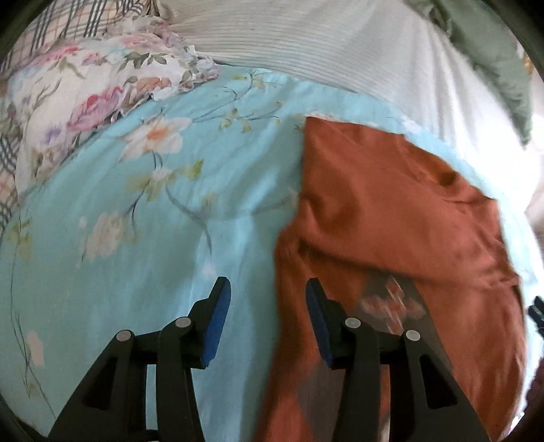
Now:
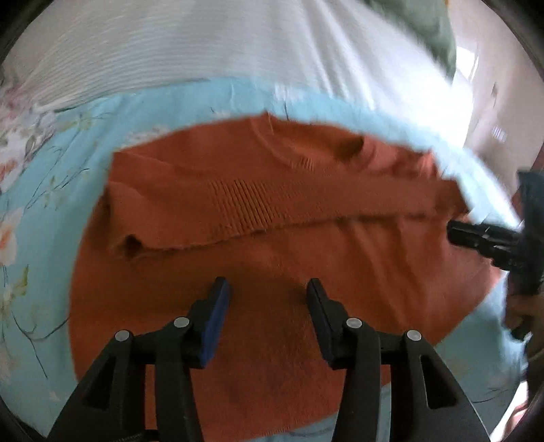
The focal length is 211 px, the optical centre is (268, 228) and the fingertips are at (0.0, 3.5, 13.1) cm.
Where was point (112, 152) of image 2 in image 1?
[299, 115]
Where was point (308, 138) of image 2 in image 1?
[428, 164]
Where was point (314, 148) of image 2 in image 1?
[431, 172]
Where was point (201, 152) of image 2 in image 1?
[368, 144]
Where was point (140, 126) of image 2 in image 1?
[318, 107]
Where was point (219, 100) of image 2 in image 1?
[369, 113]
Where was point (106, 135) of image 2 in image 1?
[287, 100]
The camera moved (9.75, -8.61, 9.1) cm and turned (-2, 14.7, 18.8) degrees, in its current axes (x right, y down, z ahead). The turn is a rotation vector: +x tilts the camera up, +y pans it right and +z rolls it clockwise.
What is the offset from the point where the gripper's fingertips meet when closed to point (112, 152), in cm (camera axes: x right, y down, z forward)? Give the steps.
In image 1: (299, 115)
Lens distortion: too large to triangulate
Depth by eye ≈ 18.2 cm
Right of the camera ≈ -18.0 cm
Down from the camera ≈ -8.8 cm
Offset = (right, down, depth) - fingertips = (-18.0, -8.8, 18.2) - (0.0, 3.5, 13.1) = (-18.0, -12.3, 5.1) cm
Would the fingertips close on that exact spot? no
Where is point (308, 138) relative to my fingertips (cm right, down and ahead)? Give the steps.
In image 1: (428, 164)
Lens distortion: too large to triangulate
Depth by eye ≈ 22.7 cm
Right of the camera ≈ 4.7 cm
Down from the camera ≈ -10.4 cm
Offset = (right, down, depth) - fingertips = (4.7, -10.4, 22.7) - (0.0, 3.5, 13.1) = (4.7, -13.9, 9.6) cm
Would the fingertips close on that exact spot? no
